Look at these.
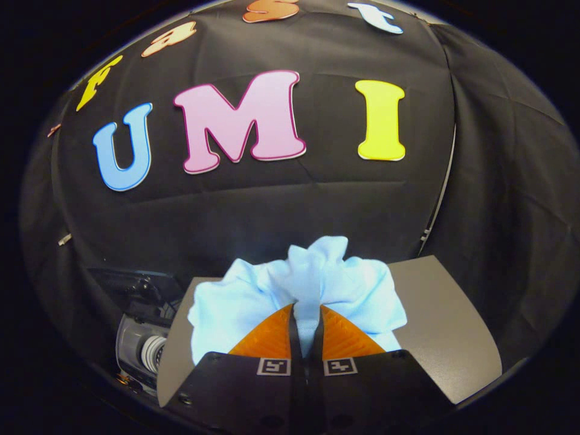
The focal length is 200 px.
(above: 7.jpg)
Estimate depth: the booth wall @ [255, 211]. I'd say 57.9 centimetres.
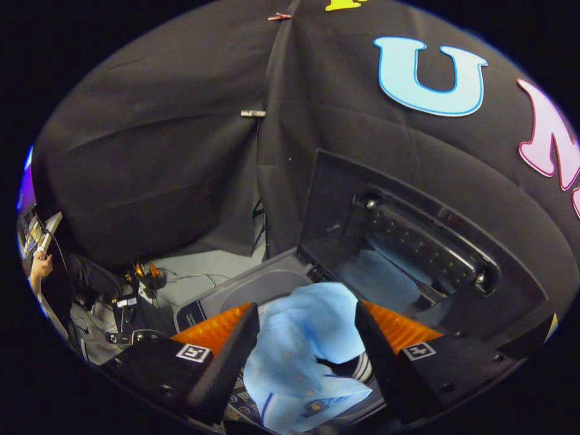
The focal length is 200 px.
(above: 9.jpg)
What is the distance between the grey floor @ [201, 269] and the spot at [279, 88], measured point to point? 119.4 centimetres or so.
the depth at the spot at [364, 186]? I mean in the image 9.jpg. It's roughly 23.1 centimetres from the lens.
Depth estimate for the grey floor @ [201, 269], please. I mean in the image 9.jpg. 111.9 centimetres, roughly.
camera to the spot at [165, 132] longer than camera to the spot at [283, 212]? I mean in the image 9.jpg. No
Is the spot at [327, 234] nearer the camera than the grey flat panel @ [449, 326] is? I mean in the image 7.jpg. No
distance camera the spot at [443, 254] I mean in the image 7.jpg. Maybe 63.0 centimetres.
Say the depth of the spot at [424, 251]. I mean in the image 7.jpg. That's 73.1 centimetres.
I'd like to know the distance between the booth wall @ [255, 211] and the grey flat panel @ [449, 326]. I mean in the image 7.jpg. It's about 55.0 centimetres.
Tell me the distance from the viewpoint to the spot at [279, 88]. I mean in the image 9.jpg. Approximately 66.1 centimetres.
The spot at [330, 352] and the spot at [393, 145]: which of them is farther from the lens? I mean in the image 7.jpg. The spot at [393, 145] is the farther one.
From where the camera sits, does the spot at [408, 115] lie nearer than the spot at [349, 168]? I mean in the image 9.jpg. No
